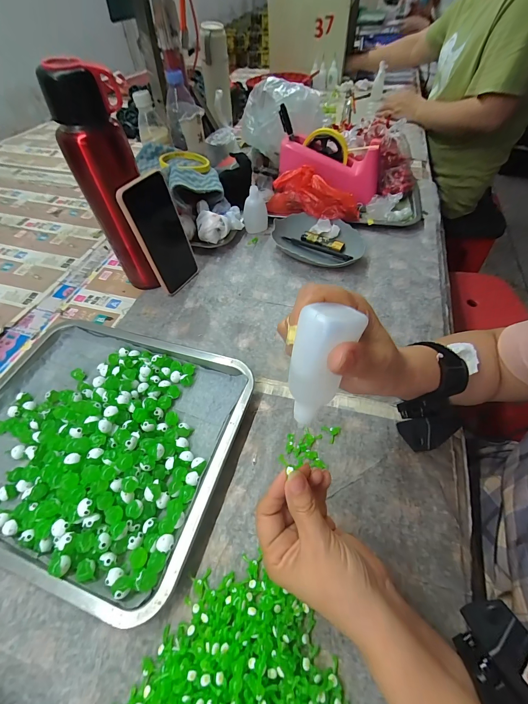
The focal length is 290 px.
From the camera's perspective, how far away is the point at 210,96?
856mm

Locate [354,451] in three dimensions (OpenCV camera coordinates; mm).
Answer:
(98, 107, 319)

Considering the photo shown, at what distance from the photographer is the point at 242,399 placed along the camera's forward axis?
0.340 meters

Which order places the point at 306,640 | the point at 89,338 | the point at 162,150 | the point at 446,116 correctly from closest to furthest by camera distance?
1. the point at 306,640
2. the point at 89,338
3. the point at 162,150
4. the point at 446,116

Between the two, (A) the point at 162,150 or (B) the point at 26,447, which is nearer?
(B) the point at 26,447

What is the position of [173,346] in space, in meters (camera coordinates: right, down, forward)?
(-0.119, -0.008, 0.389)

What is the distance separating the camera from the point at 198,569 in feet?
0.872

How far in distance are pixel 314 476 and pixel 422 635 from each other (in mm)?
117

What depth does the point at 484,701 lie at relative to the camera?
0.588ft

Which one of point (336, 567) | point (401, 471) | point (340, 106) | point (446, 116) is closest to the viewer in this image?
point (336, 567)

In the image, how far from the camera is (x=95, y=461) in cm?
29.4

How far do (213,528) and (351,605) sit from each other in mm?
142

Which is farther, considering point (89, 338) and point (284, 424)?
point (89, 338)

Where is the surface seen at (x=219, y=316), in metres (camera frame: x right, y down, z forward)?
(-0.068, -0.054, 0.447)

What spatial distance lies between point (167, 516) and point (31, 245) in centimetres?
60.1

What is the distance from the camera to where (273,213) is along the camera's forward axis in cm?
57.5

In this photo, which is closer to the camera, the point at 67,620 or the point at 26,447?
the point at 67,620

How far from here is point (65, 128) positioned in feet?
1.073

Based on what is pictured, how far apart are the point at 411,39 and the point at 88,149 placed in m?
1.184

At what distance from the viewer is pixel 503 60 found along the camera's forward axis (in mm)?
652

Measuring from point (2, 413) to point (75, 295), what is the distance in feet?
0.703

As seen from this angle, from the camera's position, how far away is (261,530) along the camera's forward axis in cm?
21.7

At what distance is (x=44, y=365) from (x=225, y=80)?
0.861 metres
